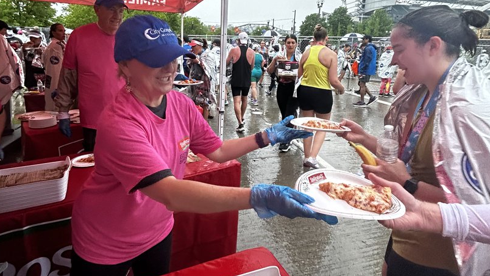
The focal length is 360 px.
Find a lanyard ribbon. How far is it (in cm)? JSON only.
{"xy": [421, 121], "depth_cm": 135.2}
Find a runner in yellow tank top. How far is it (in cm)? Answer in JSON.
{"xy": [317, 90], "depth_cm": 397.5}
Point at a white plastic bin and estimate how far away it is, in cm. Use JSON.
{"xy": [30, 190], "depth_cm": 179.5}
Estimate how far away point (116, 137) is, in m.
1.258
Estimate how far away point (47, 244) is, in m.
1.865
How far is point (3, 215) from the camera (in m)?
1.759
